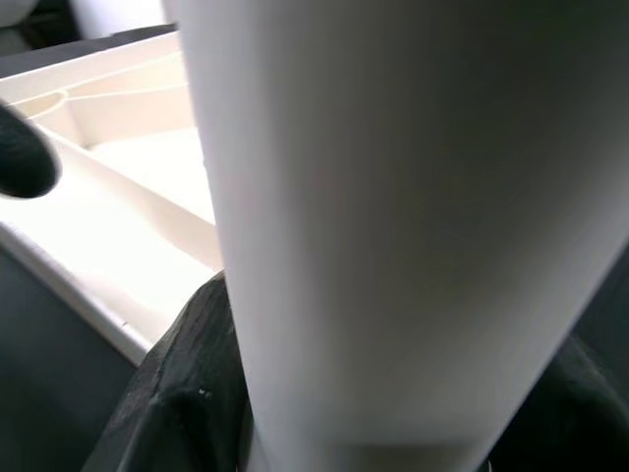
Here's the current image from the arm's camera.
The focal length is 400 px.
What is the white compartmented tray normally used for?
It is normally used for holding and sorting items.
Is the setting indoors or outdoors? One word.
Indoors
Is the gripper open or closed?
Open, around a pale object
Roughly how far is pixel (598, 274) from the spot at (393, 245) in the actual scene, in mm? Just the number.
29
